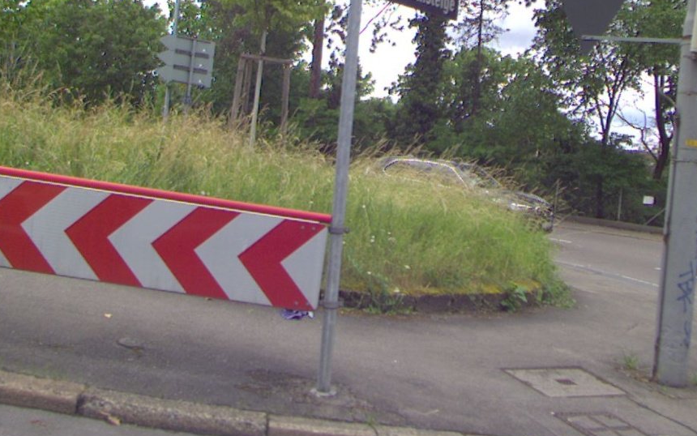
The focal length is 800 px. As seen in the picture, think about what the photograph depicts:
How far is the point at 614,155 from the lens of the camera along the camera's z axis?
25.5 m

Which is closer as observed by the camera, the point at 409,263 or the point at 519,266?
the point at 409,263

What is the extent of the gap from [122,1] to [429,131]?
2462 centimetres

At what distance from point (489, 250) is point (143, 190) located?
355 centimetres

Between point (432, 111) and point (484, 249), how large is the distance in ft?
72.6

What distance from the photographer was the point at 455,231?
8.40 m

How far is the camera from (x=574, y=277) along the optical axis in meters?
12.8

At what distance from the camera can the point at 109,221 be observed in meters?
4.53

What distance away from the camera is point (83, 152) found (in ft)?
25.1

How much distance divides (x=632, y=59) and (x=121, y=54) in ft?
97.5

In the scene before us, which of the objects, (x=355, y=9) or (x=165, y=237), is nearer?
(x=165, y=237)

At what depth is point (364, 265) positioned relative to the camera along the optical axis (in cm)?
710

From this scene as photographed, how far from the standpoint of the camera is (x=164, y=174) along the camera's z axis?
7.56 meters

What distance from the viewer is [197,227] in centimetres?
455

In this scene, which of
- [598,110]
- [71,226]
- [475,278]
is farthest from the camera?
[598,110]

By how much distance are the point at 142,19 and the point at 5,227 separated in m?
49.3

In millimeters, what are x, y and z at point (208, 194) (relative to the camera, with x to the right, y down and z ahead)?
(-1286, -212, 7351)

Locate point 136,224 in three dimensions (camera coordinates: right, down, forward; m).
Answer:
(-1.20, 0.03, 4.54)

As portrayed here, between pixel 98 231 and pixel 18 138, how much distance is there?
3311 millimetres

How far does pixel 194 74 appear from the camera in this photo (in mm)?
18524

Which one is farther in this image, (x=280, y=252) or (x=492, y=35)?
(x=492, y=35)

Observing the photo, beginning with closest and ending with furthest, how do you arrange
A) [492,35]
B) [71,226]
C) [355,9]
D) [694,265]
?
[71,226]
[694,265]
[355,9]
[492,35]

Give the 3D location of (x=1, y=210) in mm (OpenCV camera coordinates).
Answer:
(-1966, -42, 4510)
